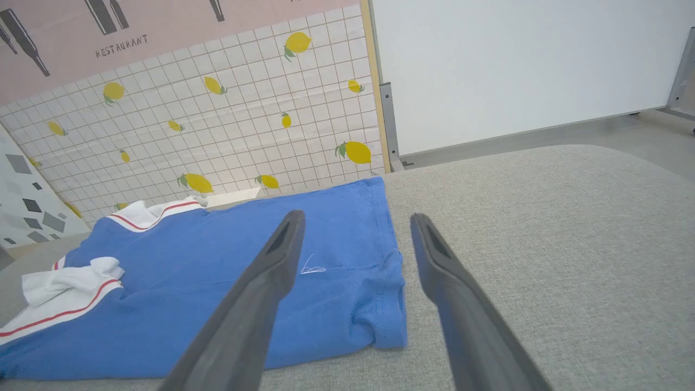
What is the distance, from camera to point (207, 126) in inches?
31.01

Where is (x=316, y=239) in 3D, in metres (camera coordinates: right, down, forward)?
(-0.032, 0.047, 0.287)

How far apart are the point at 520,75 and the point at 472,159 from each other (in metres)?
0.69

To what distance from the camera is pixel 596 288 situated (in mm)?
185

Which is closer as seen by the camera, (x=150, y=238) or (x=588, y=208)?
(x=588, y=208)

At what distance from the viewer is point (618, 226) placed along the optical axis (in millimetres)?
227

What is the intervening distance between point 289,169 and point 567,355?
2.604ft

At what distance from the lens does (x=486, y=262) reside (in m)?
0.22

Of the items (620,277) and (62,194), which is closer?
(620,277)

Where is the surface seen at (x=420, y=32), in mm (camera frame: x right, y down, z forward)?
(226, -495, 797)

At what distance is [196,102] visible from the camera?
2.460ft

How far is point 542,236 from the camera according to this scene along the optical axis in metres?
0.23

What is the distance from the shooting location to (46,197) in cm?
92.3

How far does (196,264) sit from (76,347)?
0.12m

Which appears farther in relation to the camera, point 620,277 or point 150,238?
point 150,238

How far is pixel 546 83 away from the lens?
0.87m

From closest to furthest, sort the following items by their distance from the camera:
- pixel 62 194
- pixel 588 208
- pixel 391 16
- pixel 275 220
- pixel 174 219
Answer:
1. pixel 588 208
2. pixel 275 220
3. pixel 174 219
4. pixel 391 16
5. pixel 62 194

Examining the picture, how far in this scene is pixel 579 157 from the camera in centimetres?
33.7

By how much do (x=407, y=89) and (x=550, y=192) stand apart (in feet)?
2.28

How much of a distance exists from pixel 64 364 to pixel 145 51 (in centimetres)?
76.1

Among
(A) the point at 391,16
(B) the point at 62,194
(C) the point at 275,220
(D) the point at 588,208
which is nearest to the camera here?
(D) the point at 588,208

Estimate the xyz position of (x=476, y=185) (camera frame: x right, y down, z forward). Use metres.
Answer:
(0.159, -0.012, 0.322)

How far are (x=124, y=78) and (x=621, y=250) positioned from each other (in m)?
1.04
